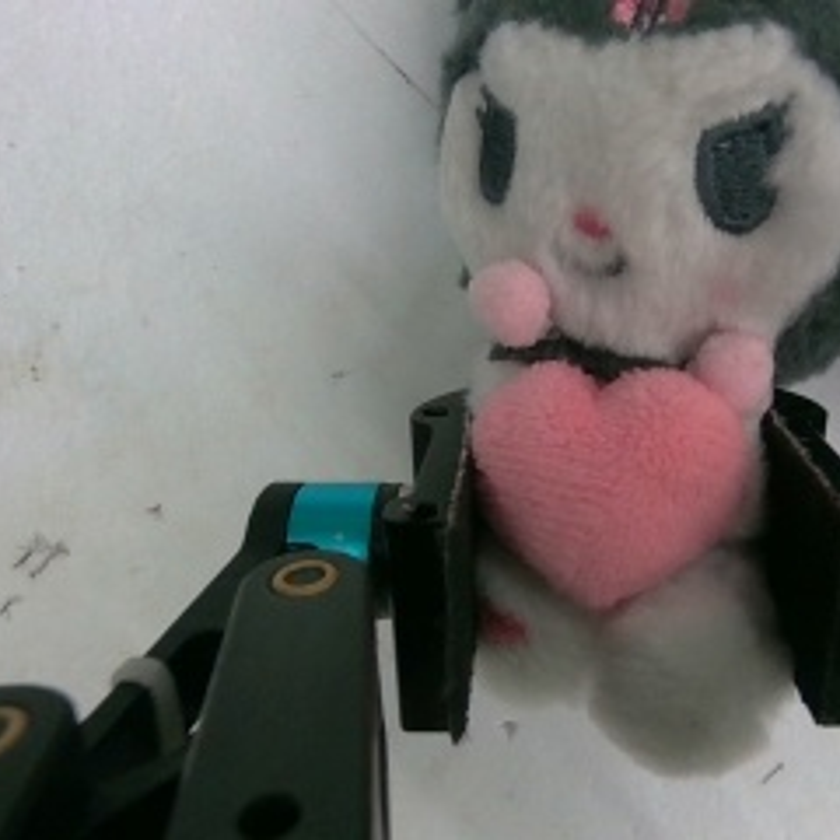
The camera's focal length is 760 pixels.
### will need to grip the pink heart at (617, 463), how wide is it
around 2.8 cm

